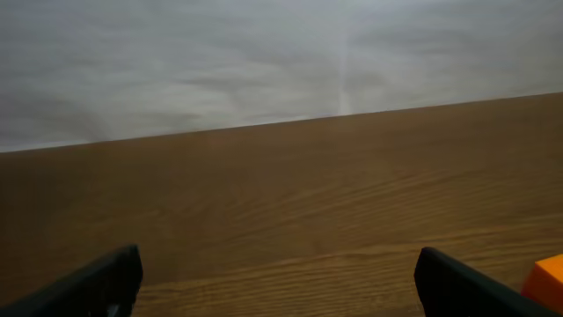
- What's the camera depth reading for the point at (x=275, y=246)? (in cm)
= 33.0
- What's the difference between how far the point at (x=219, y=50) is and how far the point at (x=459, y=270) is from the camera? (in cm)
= 48.4
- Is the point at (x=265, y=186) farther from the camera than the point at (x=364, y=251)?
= Yes.
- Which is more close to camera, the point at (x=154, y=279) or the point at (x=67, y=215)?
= point at (x=154, y=279)
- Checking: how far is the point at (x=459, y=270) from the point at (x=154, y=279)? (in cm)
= 30.0
